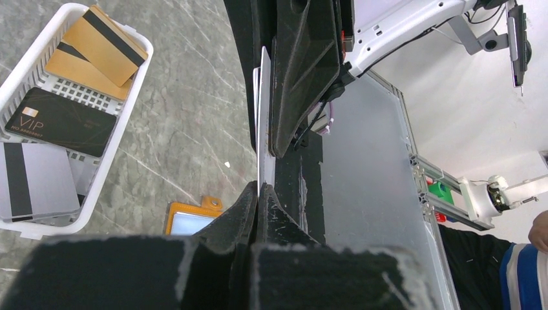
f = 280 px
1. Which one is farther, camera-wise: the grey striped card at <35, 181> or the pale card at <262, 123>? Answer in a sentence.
Of the grey striped card at <35, 181> and the pale card at <262, 123>, the more remote from the camera is the grey striped card.
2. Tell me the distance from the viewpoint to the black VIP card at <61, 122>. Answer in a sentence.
From where the picture was taken, the black VIP card at <61, 122> is about 30.0 cm away.
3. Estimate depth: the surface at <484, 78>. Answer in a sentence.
Measured from the camera, the surface at <484, 78> is 115.7 cm away.
